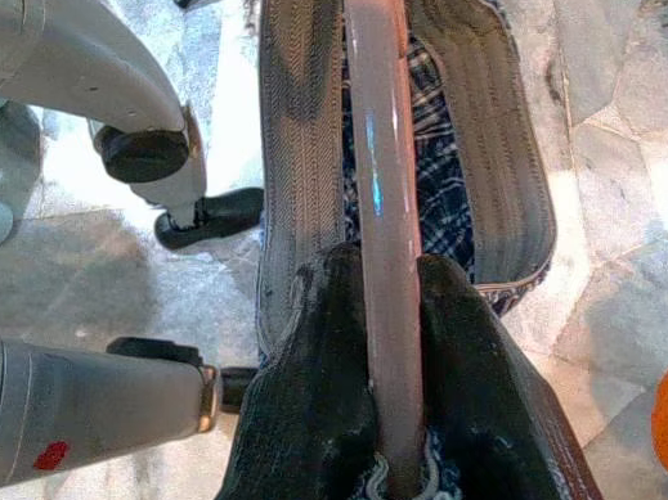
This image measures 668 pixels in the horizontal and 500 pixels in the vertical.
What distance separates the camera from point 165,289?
0.825m

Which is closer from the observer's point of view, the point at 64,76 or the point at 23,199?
the point at 64,76

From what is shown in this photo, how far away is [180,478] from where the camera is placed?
75.1cm

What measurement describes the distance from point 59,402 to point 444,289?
291 millimetres

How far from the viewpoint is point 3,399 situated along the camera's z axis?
26.4cm

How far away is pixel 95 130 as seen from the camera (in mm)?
475

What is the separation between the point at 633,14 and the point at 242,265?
2.687 feet

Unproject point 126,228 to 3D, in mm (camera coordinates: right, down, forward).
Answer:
(-338, -35, 864)

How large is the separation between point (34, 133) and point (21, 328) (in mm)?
343

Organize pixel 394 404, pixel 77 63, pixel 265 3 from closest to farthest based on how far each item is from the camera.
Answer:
pixel 394 404, pixel 265 3, pixel 77 63

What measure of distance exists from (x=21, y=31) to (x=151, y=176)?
0.714 feet

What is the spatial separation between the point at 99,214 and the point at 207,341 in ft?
0.959

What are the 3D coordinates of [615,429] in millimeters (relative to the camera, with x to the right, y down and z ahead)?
(404, 258, 737)

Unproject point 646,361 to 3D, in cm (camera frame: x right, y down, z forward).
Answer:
(46.1, 16.5, 76.1)

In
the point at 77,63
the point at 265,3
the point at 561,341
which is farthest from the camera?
the point at 561,341

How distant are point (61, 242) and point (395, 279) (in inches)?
36.29

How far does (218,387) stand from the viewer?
0.511 metres

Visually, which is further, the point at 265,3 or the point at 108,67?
the point at 108,67

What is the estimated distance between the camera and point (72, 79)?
37.3 centimetres

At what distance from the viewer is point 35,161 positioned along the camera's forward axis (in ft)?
2.986

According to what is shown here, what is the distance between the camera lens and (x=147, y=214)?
0.867 m

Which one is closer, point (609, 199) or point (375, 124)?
point (375, 124)

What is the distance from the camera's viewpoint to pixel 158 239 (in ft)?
2.727
